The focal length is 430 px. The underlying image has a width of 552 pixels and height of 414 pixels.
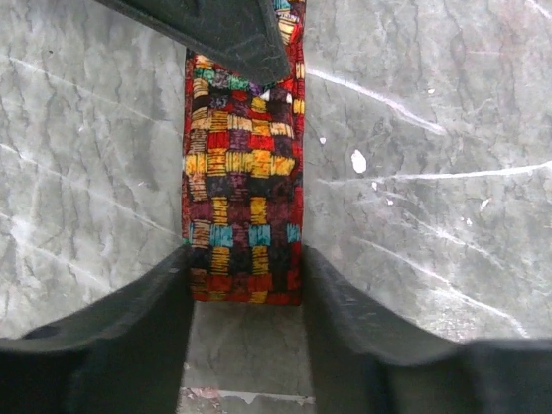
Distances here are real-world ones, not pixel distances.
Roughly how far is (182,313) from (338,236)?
0.066 m

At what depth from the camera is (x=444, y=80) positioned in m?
0.161

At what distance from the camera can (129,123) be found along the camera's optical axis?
0.166 m

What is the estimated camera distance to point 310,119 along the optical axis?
162mm

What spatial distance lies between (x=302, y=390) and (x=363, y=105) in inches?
4.14

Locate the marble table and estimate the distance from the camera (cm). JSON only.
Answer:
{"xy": [493, 214], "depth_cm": 15.3}

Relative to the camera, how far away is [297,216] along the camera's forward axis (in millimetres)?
136

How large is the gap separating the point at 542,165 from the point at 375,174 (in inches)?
2.33

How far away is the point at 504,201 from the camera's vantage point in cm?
15.3

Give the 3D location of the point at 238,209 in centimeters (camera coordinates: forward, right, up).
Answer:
(13.1, -1.1, -0.1)

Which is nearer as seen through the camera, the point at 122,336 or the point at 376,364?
the point at 376,364

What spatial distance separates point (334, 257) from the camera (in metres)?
0.154

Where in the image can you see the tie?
(244, 185)

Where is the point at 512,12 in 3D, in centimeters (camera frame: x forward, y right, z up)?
(16.3, 9.0, 7.4)

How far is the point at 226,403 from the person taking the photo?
0.150 meters

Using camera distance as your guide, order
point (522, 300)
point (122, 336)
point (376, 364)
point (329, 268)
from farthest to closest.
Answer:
point (522, 300) → point (329, 268) → point (122, 336) → point (376, 364)

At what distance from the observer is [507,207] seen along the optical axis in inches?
6.02

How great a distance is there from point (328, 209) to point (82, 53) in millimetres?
118

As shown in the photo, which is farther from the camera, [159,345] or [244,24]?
[244,24]
